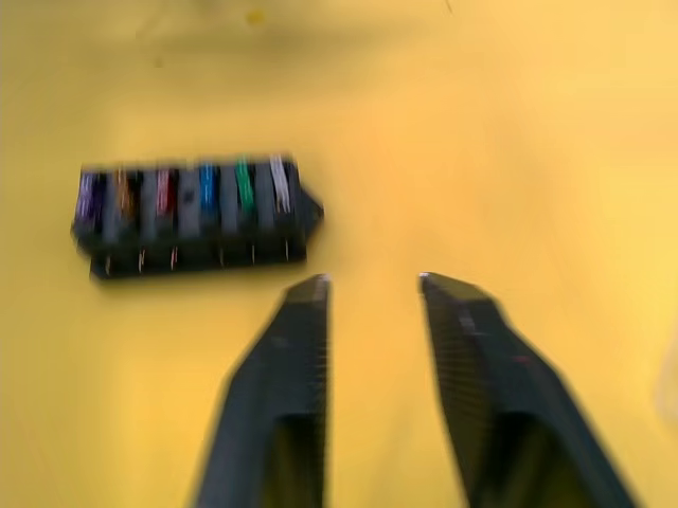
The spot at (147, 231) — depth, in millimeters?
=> 162 mm.
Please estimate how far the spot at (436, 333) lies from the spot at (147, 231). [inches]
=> 4.9 in.
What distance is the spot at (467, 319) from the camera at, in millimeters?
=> 72 mm.
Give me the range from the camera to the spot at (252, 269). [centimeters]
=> 18.1 cm.
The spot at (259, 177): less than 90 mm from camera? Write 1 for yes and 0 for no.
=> 0
